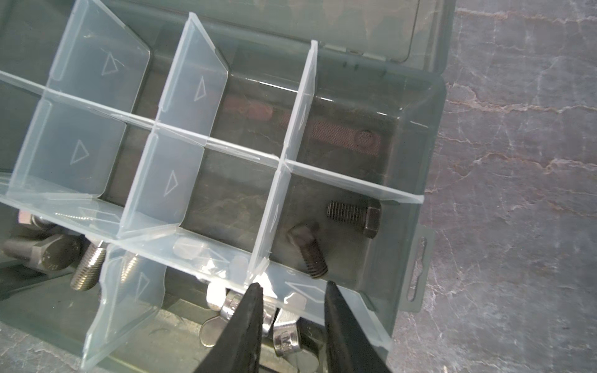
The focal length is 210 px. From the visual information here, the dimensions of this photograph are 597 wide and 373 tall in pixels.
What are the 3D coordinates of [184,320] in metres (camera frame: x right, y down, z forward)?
(-0.082, 0.100, 0.158)

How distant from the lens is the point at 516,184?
0.494 feet

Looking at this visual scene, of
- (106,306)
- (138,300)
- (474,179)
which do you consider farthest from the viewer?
(474,179)

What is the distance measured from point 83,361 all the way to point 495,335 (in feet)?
0.806

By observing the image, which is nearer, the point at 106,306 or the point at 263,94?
the point at 106,306

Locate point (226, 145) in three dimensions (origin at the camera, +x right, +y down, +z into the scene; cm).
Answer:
(-3.5, -1.7, 11.1)

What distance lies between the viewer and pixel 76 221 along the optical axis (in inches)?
4.61

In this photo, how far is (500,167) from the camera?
0.153 m

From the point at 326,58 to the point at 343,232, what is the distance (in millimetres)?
110

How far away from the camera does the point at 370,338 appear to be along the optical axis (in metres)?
0.096

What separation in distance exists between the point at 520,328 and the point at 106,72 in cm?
33.3

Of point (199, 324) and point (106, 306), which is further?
point (199, 324)

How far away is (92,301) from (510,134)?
346 mm

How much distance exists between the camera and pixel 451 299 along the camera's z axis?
0.481 feet

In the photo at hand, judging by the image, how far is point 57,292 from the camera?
6.73 inches

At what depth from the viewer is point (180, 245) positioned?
0.131 meters

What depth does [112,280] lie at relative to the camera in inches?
4.35

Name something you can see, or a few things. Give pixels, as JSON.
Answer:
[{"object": "organiser case", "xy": [427, 154]}, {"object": "clear divider", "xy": [200, 87]}]
